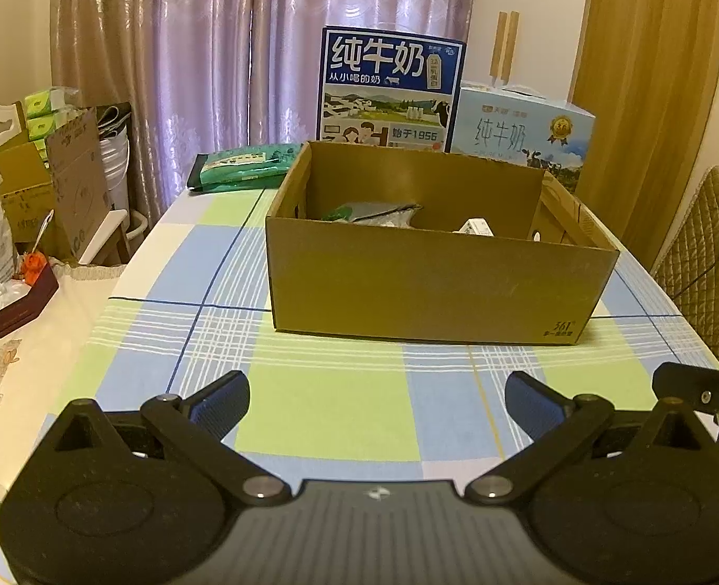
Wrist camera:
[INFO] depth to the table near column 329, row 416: 31.8 centimetres.
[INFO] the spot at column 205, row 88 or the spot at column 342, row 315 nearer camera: The spot at column 342, row 315.
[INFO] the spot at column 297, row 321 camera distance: 38.2 centimetres.
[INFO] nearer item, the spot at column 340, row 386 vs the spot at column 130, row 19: The spot at column 340, row 386.
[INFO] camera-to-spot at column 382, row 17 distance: 121.7 centimetres.
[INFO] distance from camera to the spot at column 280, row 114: 142.9 centimetres.
